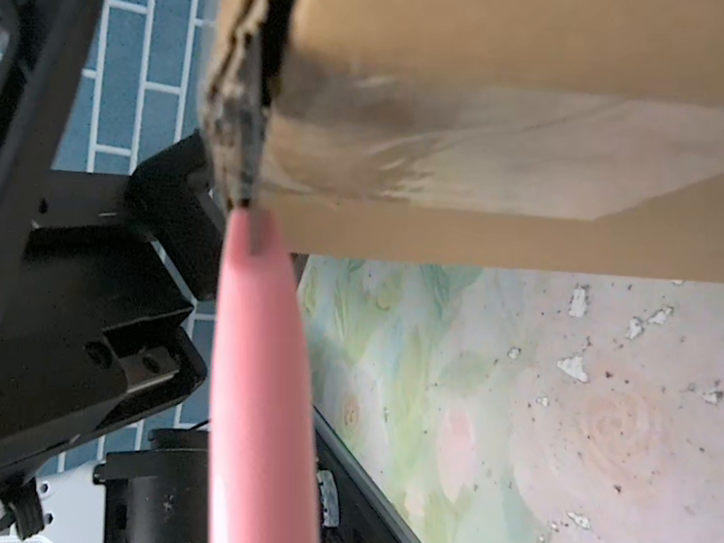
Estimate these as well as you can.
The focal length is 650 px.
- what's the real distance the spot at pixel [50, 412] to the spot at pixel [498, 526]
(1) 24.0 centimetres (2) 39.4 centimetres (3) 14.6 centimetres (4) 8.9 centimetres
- 1
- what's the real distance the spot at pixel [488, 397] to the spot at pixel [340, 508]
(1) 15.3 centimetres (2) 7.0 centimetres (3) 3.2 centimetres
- 1
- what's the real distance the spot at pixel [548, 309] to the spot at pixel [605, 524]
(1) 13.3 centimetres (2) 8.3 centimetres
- 2
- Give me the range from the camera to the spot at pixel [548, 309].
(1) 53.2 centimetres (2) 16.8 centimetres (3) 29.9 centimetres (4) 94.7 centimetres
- 3
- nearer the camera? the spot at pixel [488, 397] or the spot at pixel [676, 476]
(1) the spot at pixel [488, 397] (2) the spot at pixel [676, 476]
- 2
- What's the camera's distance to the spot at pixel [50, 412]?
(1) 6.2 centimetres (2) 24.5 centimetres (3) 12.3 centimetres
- 3
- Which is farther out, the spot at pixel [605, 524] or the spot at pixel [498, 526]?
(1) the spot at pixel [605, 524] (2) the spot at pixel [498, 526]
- 2
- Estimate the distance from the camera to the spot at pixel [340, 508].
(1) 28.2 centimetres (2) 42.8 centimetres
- 2
